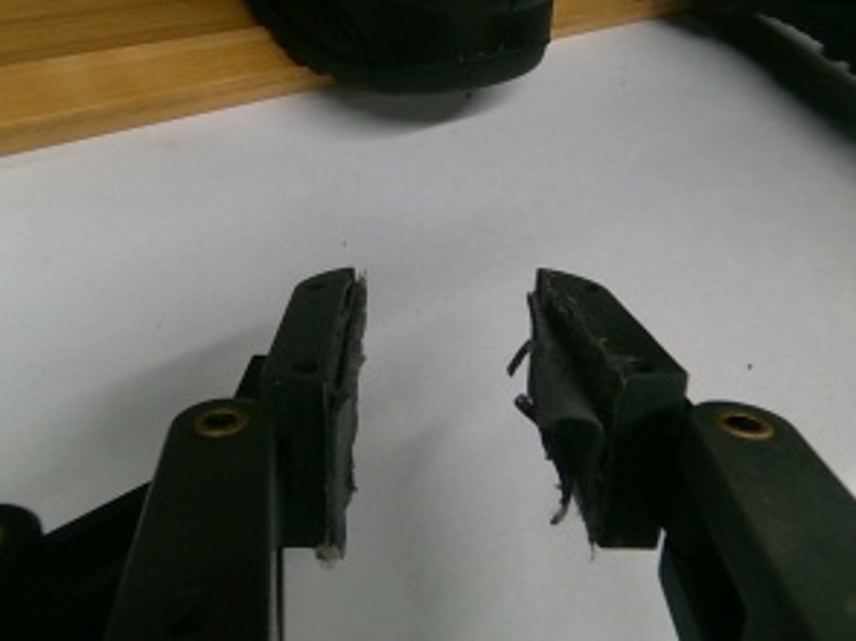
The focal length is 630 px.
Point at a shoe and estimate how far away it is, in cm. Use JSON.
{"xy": [400, 16], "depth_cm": 15.9}
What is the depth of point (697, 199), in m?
0.211
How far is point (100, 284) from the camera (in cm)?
14.1
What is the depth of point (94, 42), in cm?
17.5
